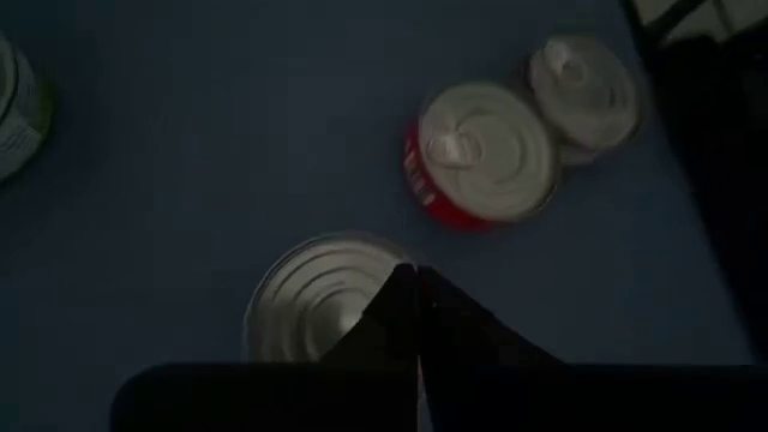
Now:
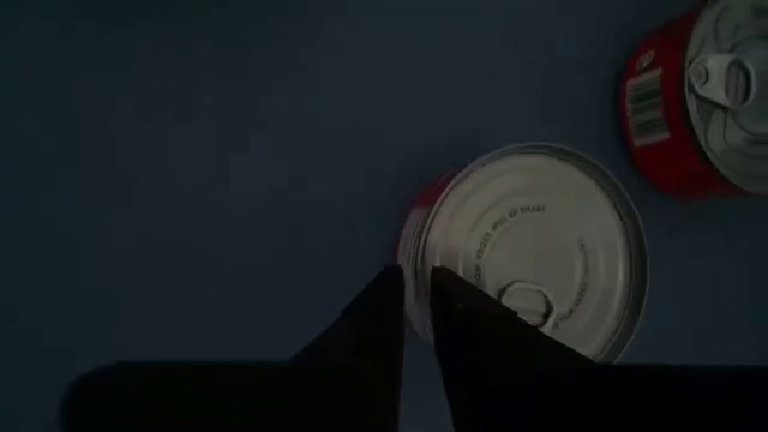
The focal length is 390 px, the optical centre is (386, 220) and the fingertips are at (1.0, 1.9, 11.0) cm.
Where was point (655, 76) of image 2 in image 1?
[413, 156]
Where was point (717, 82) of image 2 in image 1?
[454, 151]
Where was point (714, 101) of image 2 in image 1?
[456, 165]
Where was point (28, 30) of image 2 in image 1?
out of view
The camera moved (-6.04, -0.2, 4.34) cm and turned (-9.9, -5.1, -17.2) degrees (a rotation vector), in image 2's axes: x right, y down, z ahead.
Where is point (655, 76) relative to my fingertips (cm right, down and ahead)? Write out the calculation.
Same point in image 1: (413, 156)
Lens distortion: small
Without the rotation = (413, 156) rotated by (9.9, 5.1, 17.2) degrees = (479, 101)
Shift in x = 479 − 655 = -176 px
Pixels from centre = 479 − 386 = 93 px
Depth = (focal length × move right − pixels from centre × move ahead) / shift = (390 × (-6.04) − 93 × 4.34) / (-176) = (-2355.6 − 403.62) / (-176) = -2759.22 / (-176) = 15.7 cm
Right of the camera ≈ 11.0 cm
Down from the camera ≈ -5.9 cm
Offset = (right, down, depth) − fingertips = (11.0, -5.9, 15.7) − (1.0, 1.9, 11.0) = (10.0, -7.8, 4.7) cm
If I closed now, would that point be between the fingertips? no
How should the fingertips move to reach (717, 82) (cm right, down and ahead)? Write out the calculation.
Same point in image 1: (454, 151)
Lens distortion: small
Without the rotation = (454, 151) rotated by (9.9, 5.1, 17.2) degrees = (523, 108)
Shift in x = 523 − 717 = -194 px
Pixels from centre = 523 − 386 = 137 px
Depth = (focal length × move right − pixels from centre × move ahead) / shift = (390 × (-6.04) − 137 × 4.34) / (-194) = (-2355.6 − 594.58) / (-194) = -2950.18 / (-194) = 15.2 cm
Right of the camera = (x − centre x) × depth / focal length = (717 − 386) × 15.2 / 390 = 12.9 cm
Down from the camera = (y − centre y) × depth / focal length = (82 − 220) × 15.2 / 390 = -5.4 cm
Offset = (right, down, depth) − fingertips = (12.9, -5.4, 15.2) − (1.0, 1.9, 11.0) = (11.9, -7.3, 4.2) cm
If I closed now, would that point be between the fingertips? no
